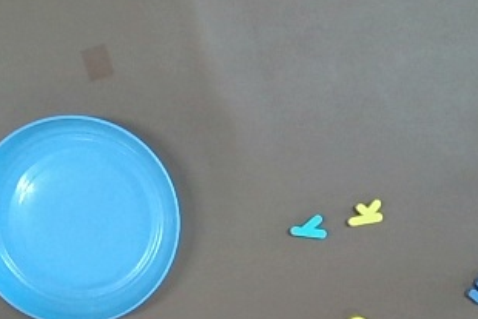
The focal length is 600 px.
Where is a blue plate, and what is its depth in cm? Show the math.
Position in the image: (73, 199)
Endpoints: (0, 294), (147, 147)
Apparent size = √((147 - 0)² + (294 - 147)²) = 208 px
Physical size ≈ 20.0 cm
Distance = focal length · physical size / apparent size = 600 · 20.0 / 208 = 57.7 cm
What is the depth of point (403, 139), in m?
0.583
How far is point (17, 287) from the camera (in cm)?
57.8
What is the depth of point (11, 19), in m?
0.557
